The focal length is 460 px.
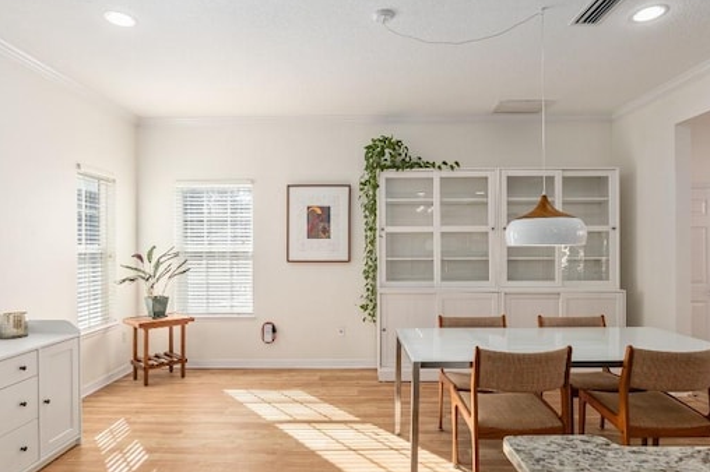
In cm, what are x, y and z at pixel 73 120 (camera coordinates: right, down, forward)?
(-241, -98, 395)

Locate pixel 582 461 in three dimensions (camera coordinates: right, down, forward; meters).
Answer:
(0.45, 0.45, 0.90)

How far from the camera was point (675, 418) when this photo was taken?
2312mm

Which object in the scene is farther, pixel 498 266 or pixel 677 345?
pixel 498 266

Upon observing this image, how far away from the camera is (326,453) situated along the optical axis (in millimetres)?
2900

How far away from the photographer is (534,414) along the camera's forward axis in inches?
92.7

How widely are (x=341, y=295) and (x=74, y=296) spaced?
2.52 meters

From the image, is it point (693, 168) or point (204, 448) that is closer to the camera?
point (204, 448)

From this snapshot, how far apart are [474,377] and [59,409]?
2.57 metres

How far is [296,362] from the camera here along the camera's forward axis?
4987 millimetres

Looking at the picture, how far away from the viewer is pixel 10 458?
96.9 inches

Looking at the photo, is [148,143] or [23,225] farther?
[148,143]

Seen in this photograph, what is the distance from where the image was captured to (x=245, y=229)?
16.7 feet

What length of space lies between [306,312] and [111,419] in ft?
6.95

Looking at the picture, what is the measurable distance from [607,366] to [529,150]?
3.22 metres

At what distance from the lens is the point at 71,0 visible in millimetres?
2636

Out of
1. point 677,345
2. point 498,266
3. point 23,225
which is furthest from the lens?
point 498,266

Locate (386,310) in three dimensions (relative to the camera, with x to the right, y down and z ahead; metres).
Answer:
(0.32, 0.75, 4.59)

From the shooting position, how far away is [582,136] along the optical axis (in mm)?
5084

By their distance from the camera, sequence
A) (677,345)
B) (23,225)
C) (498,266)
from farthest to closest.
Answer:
1. (498,266)
2. (23,225)
3. (677,345)

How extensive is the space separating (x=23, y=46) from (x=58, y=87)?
552mm

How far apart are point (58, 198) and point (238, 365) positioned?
240cm

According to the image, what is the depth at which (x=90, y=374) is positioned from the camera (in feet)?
13.5
